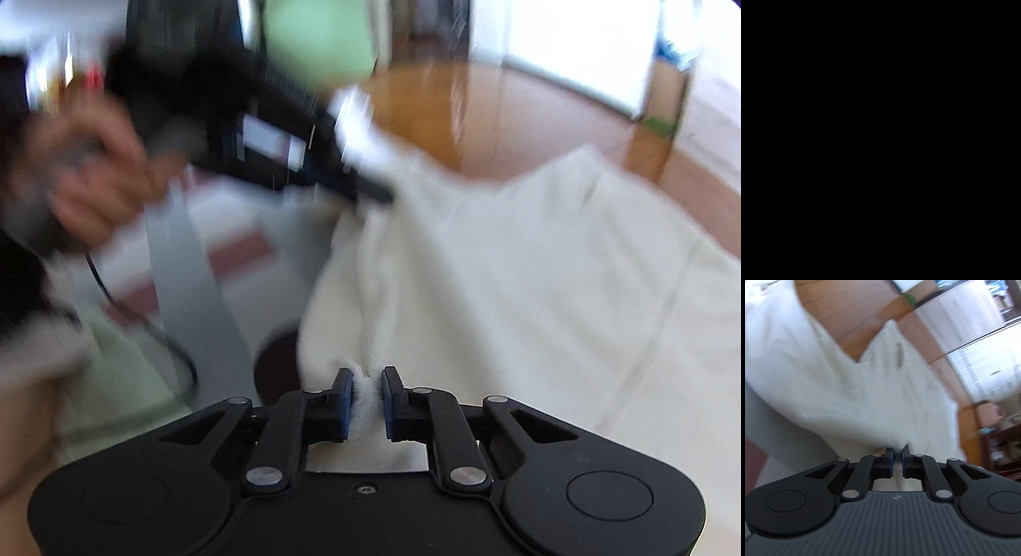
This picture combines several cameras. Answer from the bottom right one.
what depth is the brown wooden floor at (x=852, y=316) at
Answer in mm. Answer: 298 millimeters
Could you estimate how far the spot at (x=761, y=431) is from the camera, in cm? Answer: 12.3 centimeters
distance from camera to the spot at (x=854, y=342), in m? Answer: 0.279 meters
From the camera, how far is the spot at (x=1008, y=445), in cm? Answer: 100.9 centimeters
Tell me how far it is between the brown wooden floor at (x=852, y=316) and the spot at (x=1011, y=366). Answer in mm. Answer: 1403 millimeters
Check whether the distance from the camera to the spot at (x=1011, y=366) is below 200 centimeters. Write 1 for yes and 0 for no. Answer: 1
